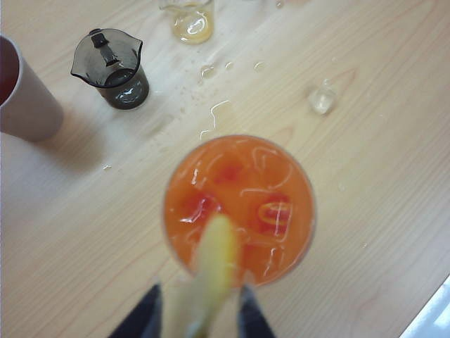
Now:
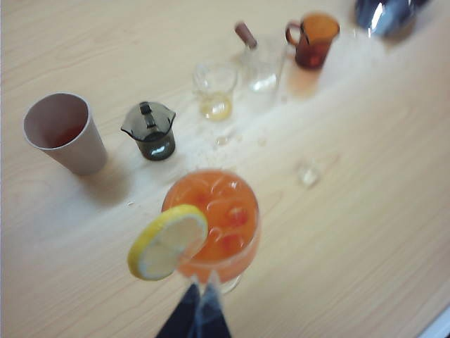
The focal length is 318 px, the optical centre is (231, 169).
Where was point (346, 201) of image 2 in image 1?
[368, 127]
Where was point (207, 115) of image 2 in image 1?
[183, 38]
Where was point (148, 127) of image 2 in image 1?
[108, 64]
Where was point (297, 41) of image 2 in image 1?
out of view
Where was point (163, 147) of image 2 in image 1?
[134, 90]
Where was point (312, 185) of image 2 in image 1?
[328, 113]
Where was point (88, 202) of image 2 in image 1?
[52, 174]
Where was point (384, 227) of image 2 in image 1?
[413, 153]
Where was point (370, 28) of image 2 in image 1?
out of view
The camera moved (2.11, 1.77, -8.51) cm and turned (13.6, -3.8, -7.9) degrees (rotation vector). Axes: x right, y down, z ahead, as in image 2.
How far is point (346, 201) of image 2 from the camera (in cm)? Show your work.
Same point in image 1: (368, 127)
Lens distortion: small
Without the rotation = (368, 127) rotated by (-13.6, 3.8, 7.9) degrees = (394, 224)
Parallax in x = 394 - 346 = 48 px
Pixels from centre = 394 - 231 = 163 px
Depth = (focal length · move right - pixels from centre · move ahead) / parallax = (318 · 2.11 - 163 · (-8.51)) / 48 = (670.98 - (-1387.13)) / 48 = 2058.11 / 48 = 42.9 cm
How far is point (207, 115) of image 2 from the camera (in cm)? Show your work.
Same point in image 1: (183, 38)
Lens distortion: small
Without the rotation = (183, 38) rotated by (-13.6, 3.8, 7.9) degrees = (219, 117)
Parallax in x = 219 - 207 = 12 px
Pixels from centre = 219 - 231 = -12 px
Depth = (focal length · move right - pixels from centre · move ahead) / parallax = (318 · 2.11 - (-12) · (-8.51)) / 12 = (670.98 - 102.12) / 12 = 568.86 / 12 = 47.4 cm
